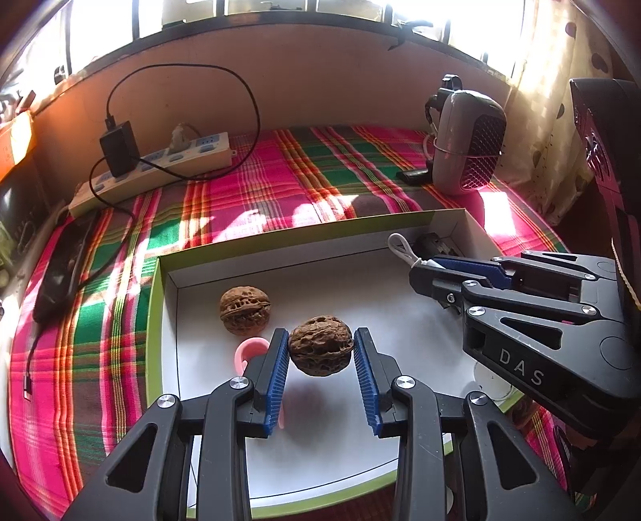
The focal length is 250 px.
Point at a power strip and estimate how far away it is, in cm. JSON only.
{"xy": [190, 161], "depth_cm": 24.5}
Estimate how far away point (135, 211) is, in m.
0.22
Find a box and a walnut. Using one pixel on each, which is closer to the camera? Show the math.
Box: at (441, 225), depth ~ 19.0 cm
Walnut: at (321, 346), depth ~ 10.4 cm
Compare the depths: 10.4 < 19.0
Closer to the camera: walnut
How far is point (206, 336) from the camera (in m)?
0.14
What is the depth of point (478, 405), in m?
0.06
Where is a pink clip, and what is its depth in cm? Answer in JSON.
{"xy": [249, 350], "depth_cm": 12.0}
